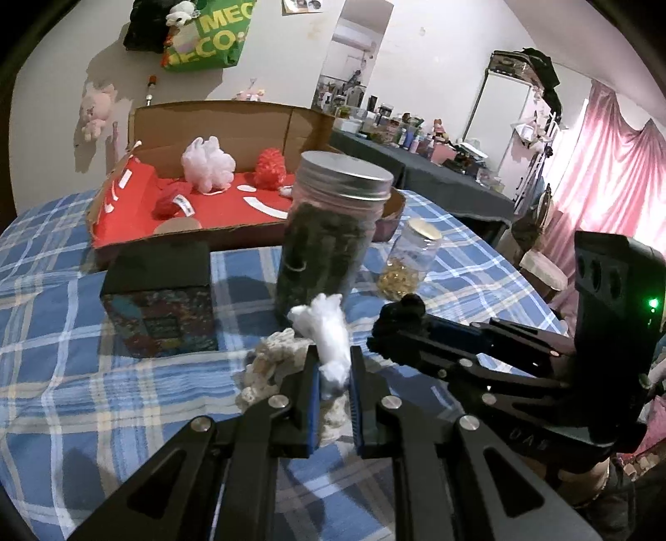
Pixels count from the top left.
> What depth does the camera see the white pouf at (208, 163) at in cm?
Approximately 29.9 cm.
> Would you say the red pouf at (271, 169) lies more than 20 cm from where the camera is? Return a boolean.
True
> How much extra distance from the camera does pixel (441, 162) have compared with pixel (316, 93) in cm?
Approximately 28.0 cm.
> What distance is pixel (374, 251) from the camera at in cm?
Approximately 31.6 cm.
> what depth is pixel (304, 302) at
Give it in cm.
Approximately 17.5 cm.
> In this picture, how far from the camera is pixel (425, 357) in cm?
Approximately 12.5 cm.
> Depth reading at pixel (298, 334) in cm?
Approximately 16.7 cm.
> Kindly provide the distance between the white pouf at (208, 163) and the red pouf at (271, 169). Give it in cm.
Approximately 10.4 cm.
